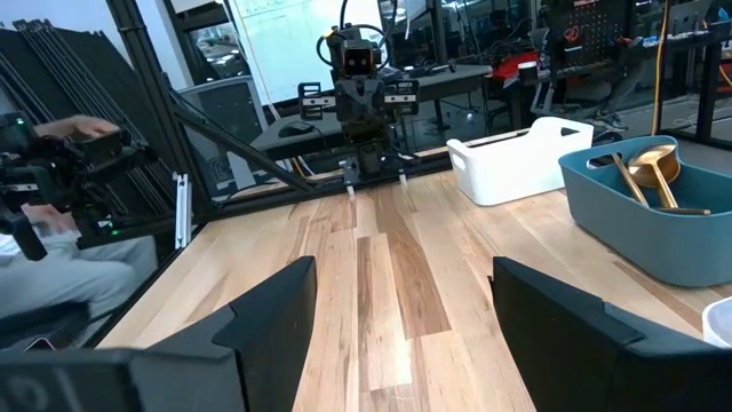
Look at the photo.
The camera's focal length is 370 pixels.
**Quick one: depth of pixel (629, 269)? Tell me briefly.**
Along the camera's viewing axis, pixel (629, 269) is 36.3 centimeters out.

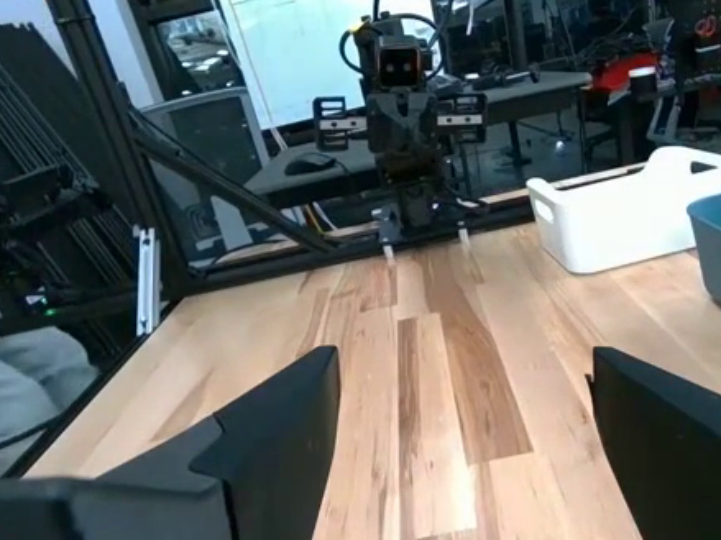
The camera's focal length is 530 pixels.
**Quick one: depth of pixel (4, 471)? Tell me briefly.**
Along the camera's viewing axis, pixel (4, 471) is 46.5 centimeters out.

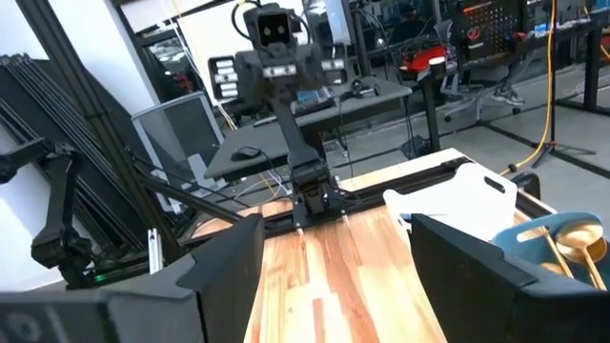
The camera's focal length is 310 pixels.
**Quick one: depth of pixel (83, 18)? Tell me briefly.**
Along the camera's viewing axis, pixel (83, 18) is 285.0 centimeters out.

